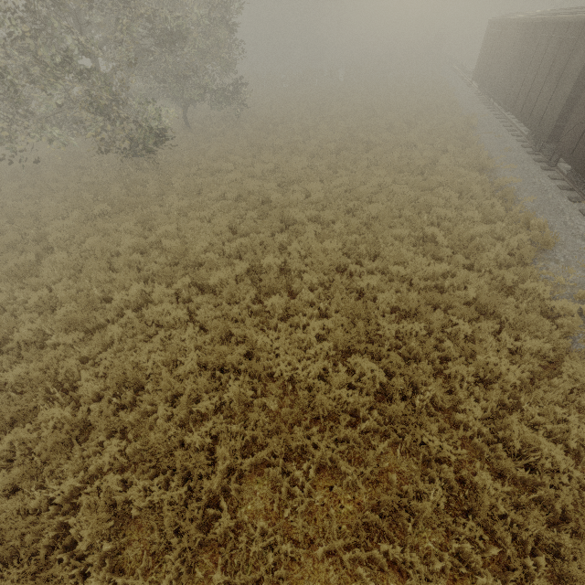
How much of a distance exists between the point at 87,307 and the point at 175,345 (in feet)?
8.36

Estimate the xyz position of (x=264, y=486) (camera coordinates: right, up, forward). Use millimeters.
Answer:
(-454, -3165, 4766)

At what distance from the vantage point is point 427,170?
14.0 meters

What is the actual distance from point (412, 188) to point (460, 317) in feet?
24.5

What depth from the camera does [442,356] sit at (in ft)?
20.9

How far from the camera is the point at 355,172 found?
579 inches

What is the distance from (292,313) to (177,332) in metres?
2.89

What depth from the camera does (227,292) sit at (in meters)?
7.84

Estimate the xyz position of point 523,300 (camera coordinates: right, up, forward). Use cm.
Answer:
(597, -20, 757)

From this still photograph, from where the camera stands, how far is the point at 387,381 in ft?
19.6

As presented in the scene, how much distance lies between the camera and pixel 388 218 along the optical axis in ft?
34.0

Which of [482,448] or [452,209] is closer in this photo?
[482,448]

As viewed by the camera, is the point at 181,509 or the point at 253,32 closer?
the point at 181,509

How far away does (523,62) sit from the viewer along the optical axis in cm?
1467

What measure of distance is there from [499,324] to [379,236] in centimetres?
416

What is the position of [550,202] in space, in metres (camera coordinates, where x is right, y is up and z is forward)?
(9.26, 3.23, 10.48)

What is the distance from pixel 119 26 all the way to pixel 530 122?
56.4 ft

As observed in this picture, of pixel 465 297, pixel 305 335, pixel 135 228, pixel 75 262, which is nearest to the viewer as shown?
pixel 305 335

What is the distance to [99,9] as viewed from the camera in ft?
37.9

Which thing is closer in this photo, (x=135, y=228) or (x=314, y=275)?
(x=314, y=275)

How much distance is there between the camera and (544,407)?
206 inches

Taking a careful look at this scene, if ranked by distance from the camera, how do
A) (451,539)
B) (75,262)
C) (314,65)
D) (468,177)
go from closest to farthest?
(451,539)
(75,262)
(468,177)
(314,65)
